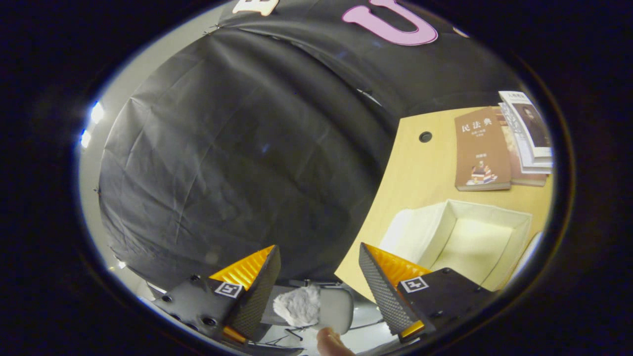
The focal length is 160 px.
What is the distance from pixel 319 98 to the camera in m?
0.648

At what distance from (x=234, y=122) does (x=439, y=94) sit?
0.880 meters

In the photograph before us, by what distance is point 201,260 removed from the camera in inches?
21.62

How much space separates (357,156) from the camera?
2.474ft

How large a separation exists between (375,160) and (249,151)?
0.616 meters

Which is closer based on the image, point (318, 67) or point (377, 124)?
point (318, 67)

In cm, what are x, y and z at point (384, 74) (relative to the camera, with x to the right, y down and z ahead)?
(28.0, -55.4, 51.3)

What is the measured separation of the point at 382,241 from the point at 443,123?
1.818 ft

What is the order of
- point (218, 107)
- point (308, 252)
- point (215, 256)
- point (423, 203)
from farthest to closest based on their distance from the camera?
point (308, 252) > point (215, 256) > point (218, 107) > point (423, 203)

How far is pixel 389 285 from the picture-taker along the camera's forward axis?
0.069 meters

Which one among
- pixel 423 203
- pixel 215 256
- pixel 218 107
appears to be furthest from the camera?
pixel 215 256

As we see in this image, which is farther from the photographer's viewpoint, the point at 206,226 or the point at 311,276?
the point at 311,276

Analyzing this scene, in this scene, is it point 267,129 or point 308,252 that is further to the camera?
point 308,252

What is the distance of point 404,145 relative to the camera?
1.986 ft

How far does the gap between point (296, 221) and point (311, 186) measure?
197 mm

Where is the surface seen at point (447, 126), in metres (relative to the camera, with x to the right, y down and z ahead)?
(0.477, -0.251, 0.431)

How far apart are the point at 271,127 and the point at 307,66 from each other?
0.397m

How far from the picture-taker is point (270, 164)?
2.089 ft

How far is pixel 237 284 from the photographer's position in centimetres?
7.0

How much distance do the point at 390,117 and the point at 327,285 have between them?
1.248 metres

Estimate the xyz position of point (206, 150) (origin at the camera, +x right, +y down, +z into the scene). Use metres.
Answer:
(-0.455, -0.157, 0.515)

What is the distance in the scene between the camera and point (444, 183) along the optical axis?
37.7cm

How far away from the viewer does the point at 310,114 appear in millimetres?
646
